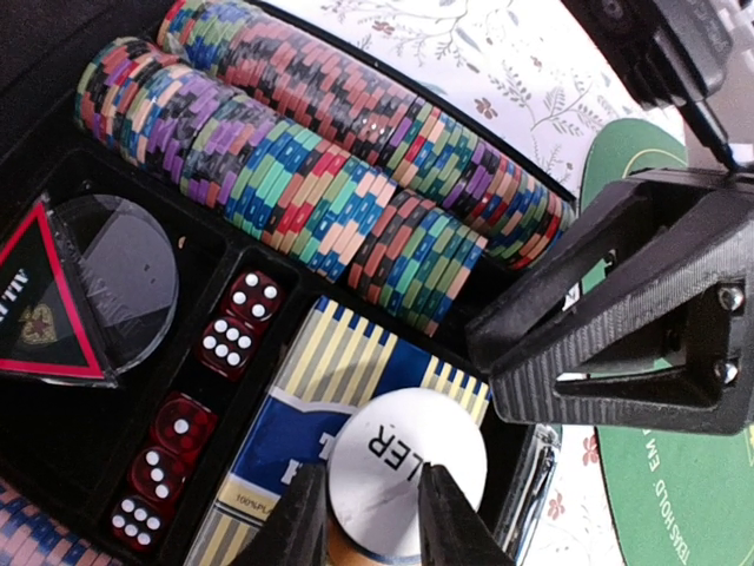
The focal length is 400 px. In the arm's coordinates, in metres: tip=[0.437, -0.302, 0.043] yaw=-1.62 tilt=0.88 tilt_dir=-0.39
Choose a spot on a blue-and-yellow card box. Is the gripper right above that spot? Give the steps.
Blue-and-yellow card box: pixel (295, 413)
Going straight down, the gripper lands at: (374, 481)
Error right in the image ≈ -0.019 m
Error up in the image ≈ 0.017 m
Image right, in the arm's axes = (cos(yaw), sin(yaw)) = (cos(-1.62), sin(-1.62)) = (-0.049, -0.999)
Image up, in the arm's axes = (-sin(yaw), cos(yaw)) = (0.999, -0.049)
Move = error right × image right + error up × image up = -0.019 × (-0.049, -0.999) + 0.017 × (0.999, -0.049) = (0.018, 0.018) m
Target = tip + move = (0.437, -0.302) + (0.018, 0.018) = (0.455, -0.284) m
Distance to move = √(0.018² + 0.018²) = 0.025 m
Lined up (within 0.02 m)? 0.025 ≥ 0.02, so no
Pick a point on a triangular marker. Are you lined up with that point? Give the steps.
Triangular marker: pixel (47, 295)
Going straight down, the gripper lands at: (374, 481)
Error right in the image ≈ -0.095 m
Error up in the image ≈ 0.041 m
Image right, in the arm's axes = (cos(yaw), sin(yaw)) = (cos(-1.62), sin(-1.62)) = (-0.049, -0.999)
Image up, in the arm's axes = (-sin(yaw), cos(yaw)) = (0.999, -0.049)
Move = error right × image right + error up × image up = -0.095 × (-0.049, -0.999) + 0.041 × (0.999, -0.049) = (0.046, 0.093) m
Target = tip + move = (0.437, -0.302) + (0.046, 0.093) = (0.483, -0.209) m
Distance to move = √(0.046² + 0.093²) = 0.104 m
Lined up (within 0.02 m)? 0.104 ≥ 0.02, so no
